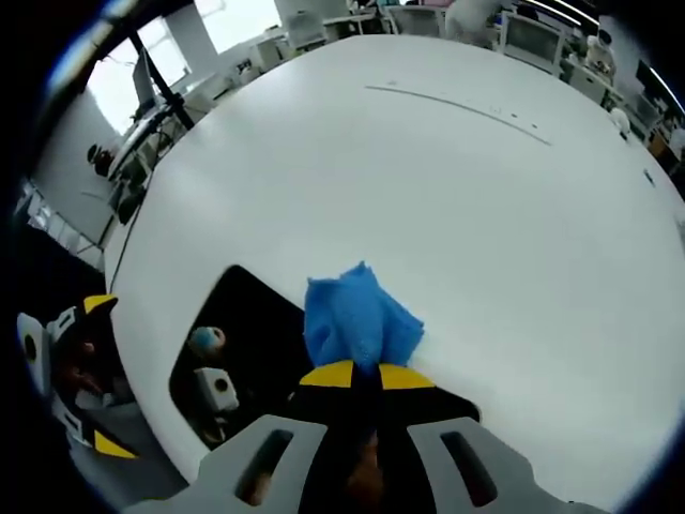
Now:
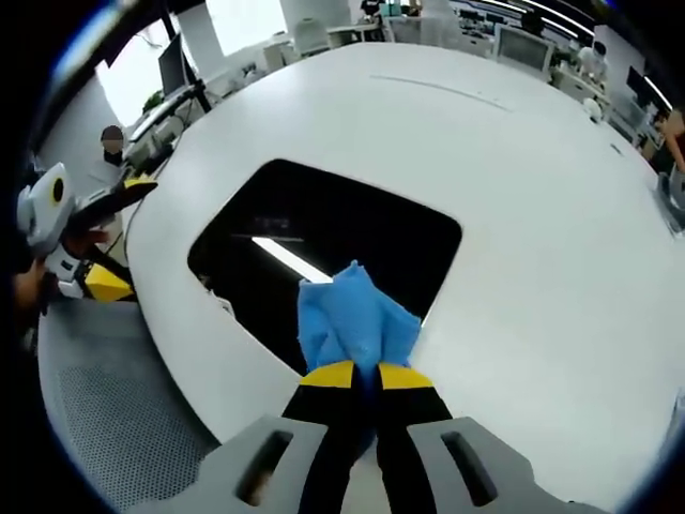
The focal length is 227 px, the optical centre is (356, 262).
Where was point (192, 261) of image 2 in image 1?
[175, 394]
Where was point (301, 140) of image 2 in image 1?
[269, 222]
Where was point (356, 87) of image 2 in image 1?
[349, 107]
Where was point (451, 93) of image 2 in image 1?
[477, 117]
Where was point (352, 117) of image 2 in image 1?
[341, 173]
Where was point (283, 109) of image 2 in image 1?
[253, 148]
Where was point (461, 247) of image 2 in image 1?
hidden
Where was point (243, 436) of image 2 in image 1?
on the gripper
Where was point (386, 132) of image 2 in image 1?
[392, 212]
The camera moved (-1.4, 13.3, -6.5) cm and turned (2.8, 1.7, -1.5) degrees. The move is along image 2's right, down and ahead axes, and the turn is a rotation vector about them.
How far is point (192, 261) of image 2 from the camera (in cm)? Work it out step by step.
In image 1: (175, 394)
Lens distortion: too large to triangulate
Estimated depth: about 19.3 cm
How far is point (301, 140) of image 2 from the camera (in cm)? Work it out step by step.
In image 1: (269, 222)
Lens distortion: too large to triangulate
Estimated depth: about 26.6 cm
